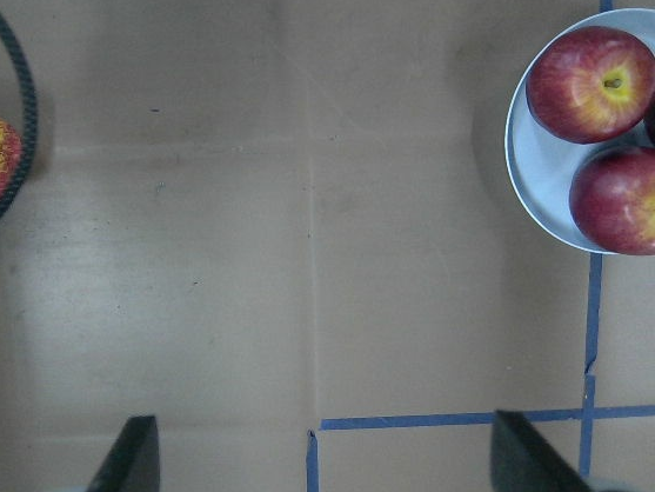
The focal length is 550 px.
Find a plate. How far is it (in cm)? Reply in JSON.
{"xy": [543, 161], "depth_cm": 42.7}
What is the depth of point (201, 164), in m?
0.432
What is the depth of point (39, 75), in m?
0.422
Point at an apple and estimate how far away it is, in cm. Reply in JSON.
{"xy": [590, 82], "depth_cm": 35.4}
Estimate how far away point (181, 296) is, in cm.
44.6
